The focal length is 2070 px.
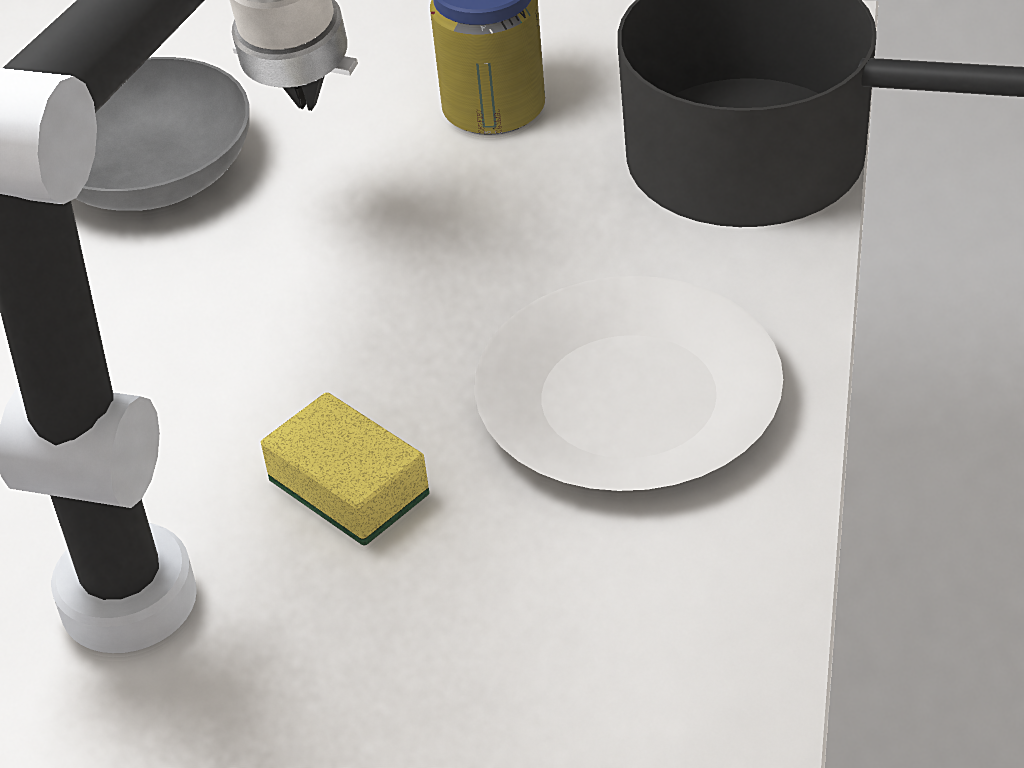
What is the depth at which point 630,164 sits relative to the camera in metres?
1.662

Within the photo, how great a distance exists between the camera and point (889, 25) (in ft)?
10.096

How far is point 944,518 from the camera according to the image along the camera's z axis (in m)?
2.373

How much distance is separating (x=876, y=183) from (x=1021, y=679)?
2.790ft

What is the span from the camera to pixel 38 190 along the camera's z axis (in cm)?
111.2

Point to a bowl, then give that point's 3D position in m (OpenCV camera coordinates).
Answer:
(166, 135), at (-0.292, -0.210, 1.748)

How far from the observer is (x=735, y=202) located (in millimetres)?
1597

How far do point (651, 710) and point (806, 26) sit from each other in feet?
2.158

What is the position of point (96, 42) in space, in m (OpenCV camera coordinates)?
(-0.239, -0.196, 1.187)

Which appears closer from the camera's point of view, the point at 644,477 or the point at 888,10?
the point at 644,477

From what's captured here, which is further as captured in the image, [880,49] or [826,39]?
[880,49]

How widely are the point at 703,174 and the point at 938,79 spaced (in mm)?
189

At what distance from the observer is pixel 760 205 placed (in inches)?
62.89

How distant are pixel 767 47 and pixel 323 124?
0.379m

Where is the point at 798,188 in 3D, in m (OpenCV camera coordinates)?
(0.221, -0.151, 1.593)

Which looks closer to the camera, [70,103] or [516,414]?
[70,103]

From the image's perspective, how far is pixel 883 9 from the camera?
310.8 centimetres

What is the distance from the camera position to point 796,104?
153.3cm

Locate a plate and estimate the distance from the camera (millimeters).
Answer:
[628, 383], 1492 millimeters
